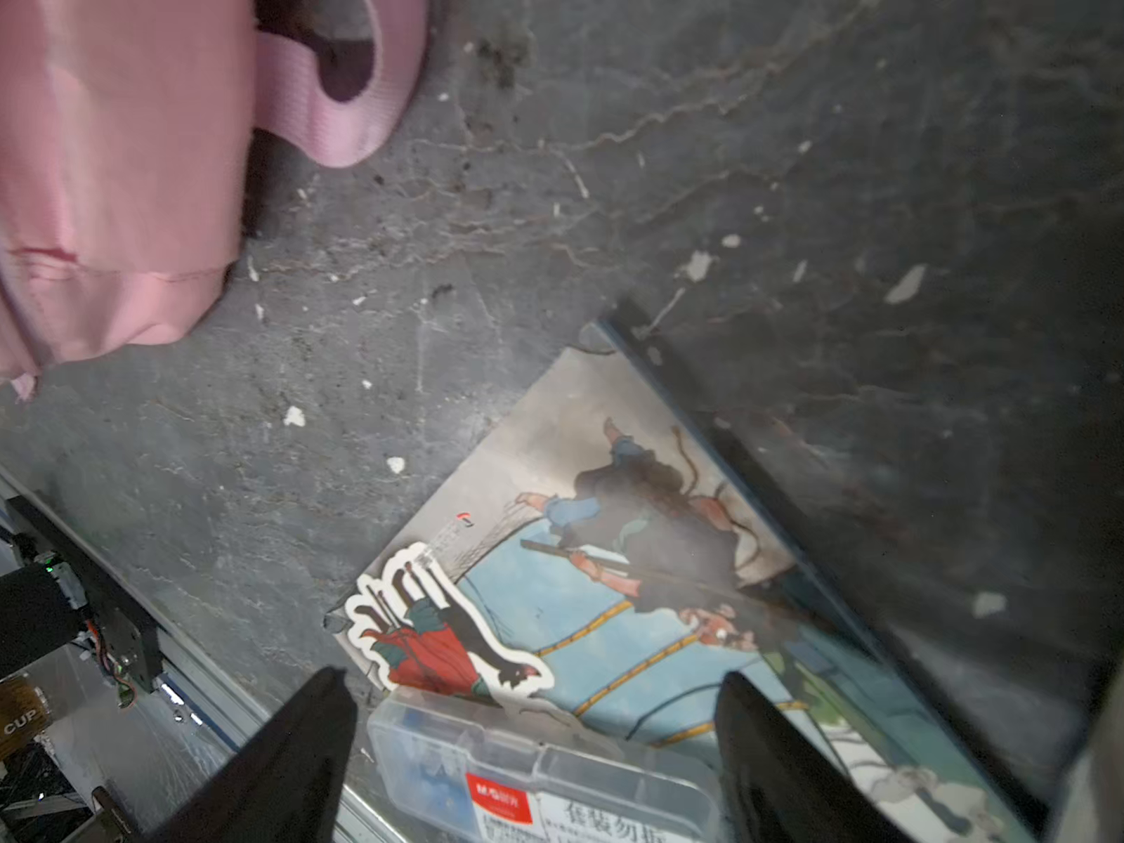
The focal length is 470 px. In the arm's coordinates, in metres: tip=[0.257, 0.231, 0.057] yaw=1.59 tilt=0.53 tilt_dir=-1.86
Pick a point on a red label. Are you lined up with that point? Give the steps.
Red label: pixel (501, 800)
Going straight down, the gripper lands at: (606, 566)
Gap right in the image ≈ -0.026 m
Gap up in the image ≈ -0.081 m
Image right, in the arm's axes = (cos(yaw), sin(yaw)) = (cos(1.59), sin(1.59)) = (-0.019, 1.000)
Image up, in the arm's axes = (-sin(yaw), cos(yaw)) = (-1.000, -0.019)
Move = gap right * image right + gap up * image up = -0.026 * (-0.019, 1.000) + (-0.081) * (-1.000, -0.019) = (0.081, -0.024) m
Goal = tip + move = (0.257, 0.231) + (0.081, -0.024) = (0.338, 0.207) m
Distance to move = sqrt(0.081^2 + (-0.024)^2) = 0.084 m
Lined up (within 0.02 m)? 0.084 >= 0.02, so no
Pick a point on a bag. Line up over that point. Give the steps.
Bag: pixel (71, 115)
Going straight down, the gripper lands at: (606, 566)
Gap right in the image ≈ -0.104 m
Gap up in the image ≈ 0.104 m
Image right, in the arm's axes = (cos(yaw), sin(yaw)) = (cos(1.59), sin(1.59)) = (-0.019, 1.000)
Image up, in the arm's axes = (-sin(yaw), cos(yaw)) = (-1.000, -0.019)
Move = gap right * image right + gap up * image up = -0.104 * (-0.019, 1.000) + 0.104 * (-1.000, -0.019) = (-0.102, -0.106) m
Goal = tip + move = (0.257, 0.231) + (-0.102, -0.106) = (0.155, 0.125) m
Distance to move = sqrt((-0.102)^2 + (-0.106)^2) = 0.147 m
Already lined up (within 0.02 m)? 0.147 >= 0.02, so no
